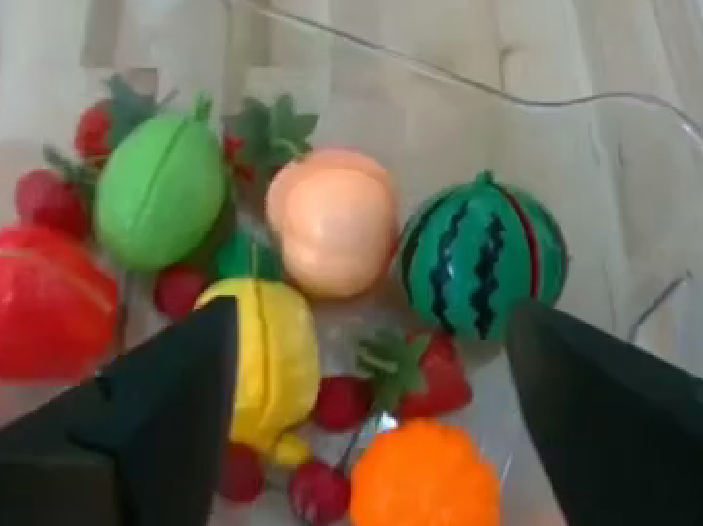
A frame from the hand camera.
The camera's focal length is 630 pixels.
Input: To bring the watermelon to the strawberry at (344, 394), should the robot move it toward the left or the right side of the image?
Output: left
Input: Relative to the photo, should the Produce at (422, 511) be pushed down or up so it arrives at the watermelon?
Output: up
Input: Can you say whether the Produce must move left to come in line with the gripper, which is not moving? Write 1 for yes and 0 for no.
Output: 1
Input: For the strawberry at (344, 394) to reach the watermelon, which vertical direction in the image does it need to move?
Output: up
